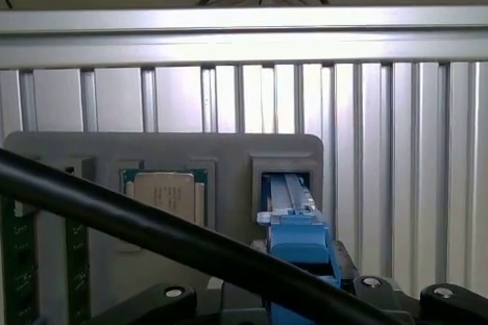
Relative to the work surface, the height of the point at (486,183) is 0 mm.
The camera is 276 mm above the work surface.
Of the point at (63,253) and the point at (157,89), the point at (63,253) is higher.
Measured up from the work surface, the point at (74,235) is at 17 mm.
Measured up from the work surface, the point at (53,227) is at 17 mm.
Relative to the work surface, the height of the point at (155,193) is 23 mm.
